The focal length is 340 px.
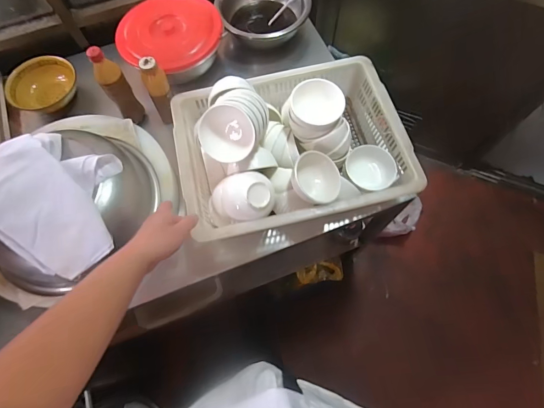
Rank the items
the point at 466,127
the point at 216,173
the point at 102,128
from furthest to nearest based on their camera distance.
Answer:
the point at 466,127, the point at 102,128, the point at 216,173

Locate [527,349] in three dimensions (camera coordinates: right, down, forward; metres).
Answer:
(1.079, 0.610, 1.492)

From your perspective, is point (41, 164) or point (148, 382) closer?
point (41, 164)

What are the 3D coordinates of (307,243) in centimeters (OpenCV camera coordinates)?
(12.5, 14.0, 123.0)

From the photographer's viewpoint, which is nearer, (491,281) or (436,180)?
(491,281)

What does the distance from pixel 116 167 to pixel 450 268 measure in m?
1.557

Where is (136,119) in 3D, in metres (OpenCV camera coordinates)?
(-0.364, -0.229, 0.893)

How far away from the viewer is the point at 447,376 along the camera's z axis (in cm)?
158.2

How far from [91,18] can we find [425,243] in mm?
1669

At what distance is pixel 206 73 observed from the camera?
39.60 inches

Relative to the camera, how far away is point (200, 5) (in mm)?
920

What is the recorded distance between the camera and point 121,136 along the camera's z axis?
2.780 ft

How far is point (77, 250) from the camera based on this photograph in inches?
24.65

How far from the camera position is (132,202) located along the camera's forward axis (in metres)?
0.734

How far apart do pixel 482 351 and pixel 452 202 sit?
2.246ft

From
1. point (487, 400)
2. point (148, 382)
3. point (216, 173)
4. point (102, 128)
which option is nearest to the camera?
point (216, 173)

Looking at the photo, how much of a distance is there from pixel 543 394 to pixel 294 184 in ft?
5.166

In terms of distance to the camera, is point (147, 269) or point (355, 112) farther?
point (355, 112)

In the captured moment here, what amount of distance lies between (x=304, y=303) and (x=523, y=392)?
970 mm

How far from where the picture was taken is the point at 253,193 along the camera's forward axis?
0.663 meters

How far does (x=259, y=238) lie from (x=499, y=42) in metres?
1.326

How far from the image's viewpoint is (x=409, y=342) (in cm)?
164.2

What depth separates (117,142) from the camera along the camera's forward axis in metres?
0.749
